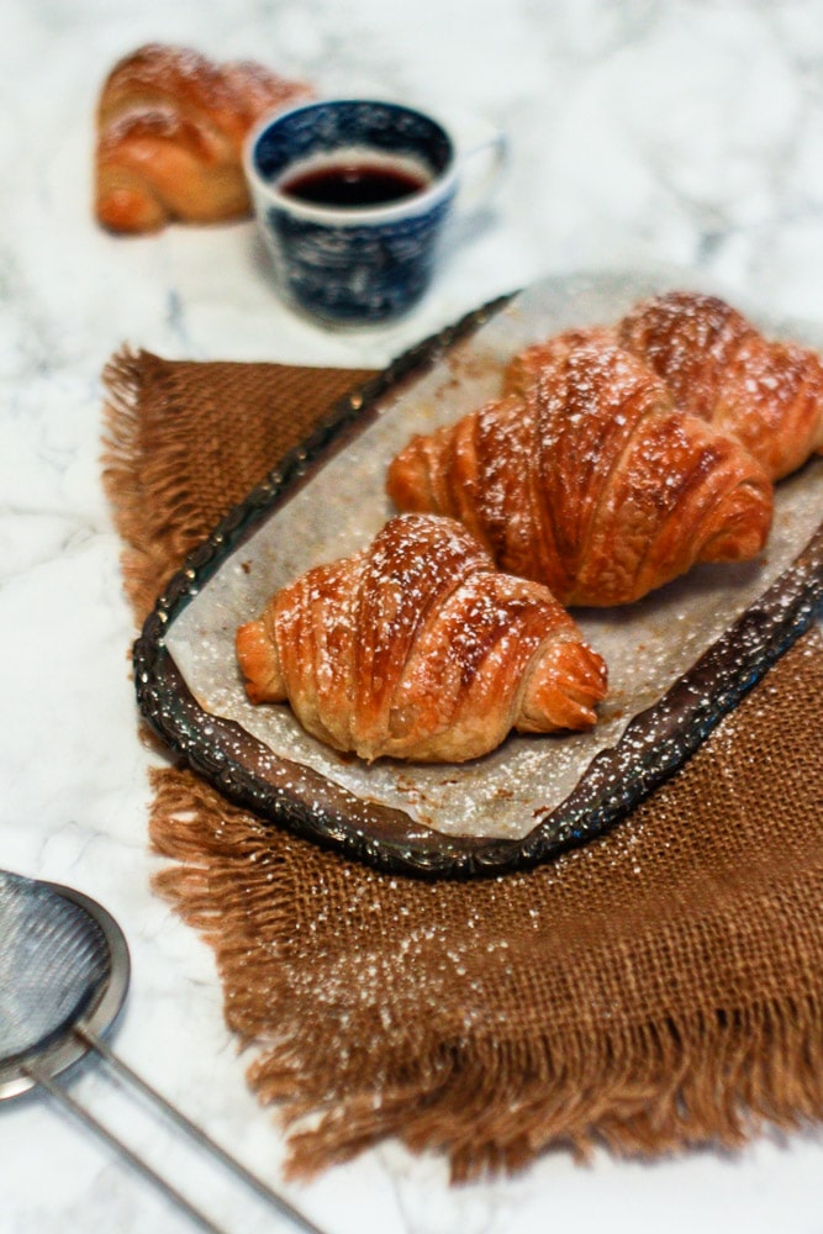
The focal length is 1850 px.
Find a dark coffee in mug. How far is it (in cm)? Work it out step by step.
Pixel: (354, 184)
Edge pixels: (279, 186), (428, 180)
Size in pixels = √((428 − 279)² + (186 − 180)²) = 149 px
Actual size ≈ 5.8 cm
Depth = focal length × actual size ÷ size in pixels = 1850 × 5.8 ÷ 149 = 72.0 cm
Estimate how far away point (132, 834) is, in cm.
56.9
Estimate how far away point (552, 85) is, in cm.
87.8
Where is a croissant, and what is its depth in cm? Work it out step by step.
Pixel: (590, 479)
Edge pixels: (405, 449), (771, 505)
Size in pixels = √((771 − 405)² + (505 − 449)²) = 370 px
Actual size ≈ 11.9 cm
Depth = focal length × actual size ÷ size in pixels = 1850 × 11.9 ÷ 370 = 59.5 cm
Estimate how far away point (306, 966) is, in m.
0.535
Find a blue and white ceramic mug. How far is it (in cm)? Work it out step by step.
Pixel: (352, 205)
Edge pixels: (347, 99), (357, 323)
Size in pixels = √((357 − 347)² + (323 − 99)²) = 224 px
Actual size ≈ 8.7 cm
Depth = focal length × actual size ÷ size in pixels = 1850 × 8.7 ÷ 224 = 71.9 cm
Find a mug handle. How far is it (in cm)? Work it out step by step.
Pixel: (479, 165)
Edge pixels: (468, 214), (489, 124)
Size in pixels = √((489 − 468)² + (214 − 124)²) = 92 px
Actual size ≈ 3.9 cm
Depth = focal length × actual size ÷ size in pixels = 1850 × 3.9 ÷ 92 = 78.4 cm
